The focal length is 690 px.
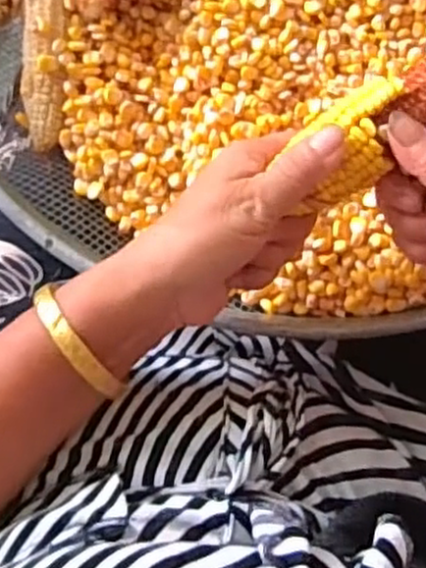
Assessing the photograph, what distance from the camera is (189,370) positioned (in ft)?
1.254

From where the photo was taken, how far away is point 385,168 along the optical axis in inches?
12.69

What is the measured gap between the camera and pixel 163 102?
0.433 m

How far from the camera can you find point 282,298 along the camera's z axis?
40.5 cm

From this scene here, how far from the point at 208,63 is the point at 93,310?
0.618 feet

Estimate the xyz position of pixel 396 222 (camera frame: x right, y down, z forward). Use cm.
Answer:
(9.3, -3.2, 34.2)

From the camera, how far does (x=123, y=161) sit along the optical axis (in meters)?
0.419

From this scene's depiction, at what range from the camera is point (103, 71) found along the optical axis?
0.431m

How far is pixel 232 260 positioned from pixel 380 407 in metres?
0.142

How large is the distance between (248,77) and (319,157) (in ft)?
0.455

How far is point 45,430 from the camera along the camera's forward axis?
0.335 meters

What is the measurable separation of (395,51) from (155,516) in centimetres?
29.5

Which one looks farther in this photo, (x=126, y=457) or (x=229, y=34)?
(x=229, y=34)

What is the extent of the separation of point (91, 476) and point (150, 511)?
0.037m

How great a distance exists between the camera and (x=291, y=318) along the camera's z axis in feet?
1.337

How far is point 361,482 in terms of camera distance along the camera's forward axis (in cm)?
36.8

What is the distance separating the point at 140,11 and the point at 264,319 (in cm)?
22.3

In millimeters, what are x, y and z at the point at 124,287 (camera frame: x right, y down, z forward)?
(-38, -1, 313)

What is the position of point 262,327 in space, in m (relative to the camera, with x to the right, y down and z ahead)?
(0.029, 0.022, 0.407)
